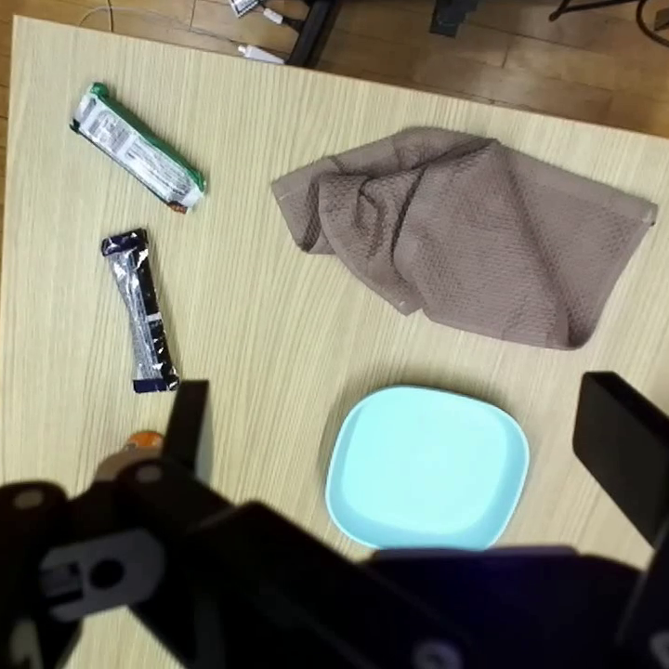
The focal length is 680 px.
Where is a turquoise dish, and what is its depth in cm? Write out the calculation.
Location: (428, 467)
Endpoints: (334, 451), (519, 495)
Size in the image = √((519 − 334)² + (495 − 451)²) = 190 px
True size ≈ 18.7 cm
Distance = focal length × true size ÷ size in the image = 680 × 18.7 ÷ 190 = 66.9 cm
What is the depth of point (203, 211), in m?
0.633
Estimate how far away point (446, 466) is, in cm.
69.3
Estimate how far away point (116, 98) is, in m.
0.607
